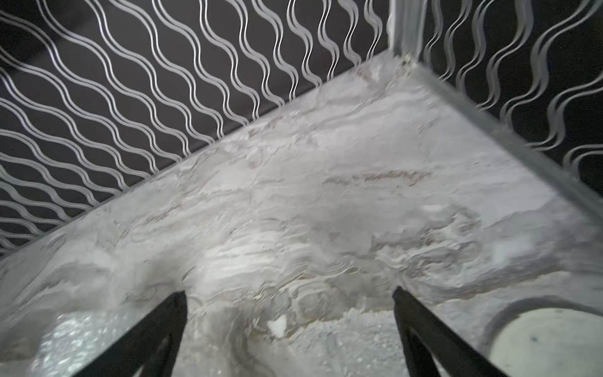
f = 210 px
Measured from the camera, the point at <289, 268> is 248 mm away.
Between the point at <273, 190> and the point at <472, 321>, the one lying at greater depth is the point at <273, 190>.
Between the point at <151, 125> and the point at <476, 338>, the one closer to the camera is the point at <476, 338>.
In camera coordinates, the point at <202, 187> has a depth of 369 mm.
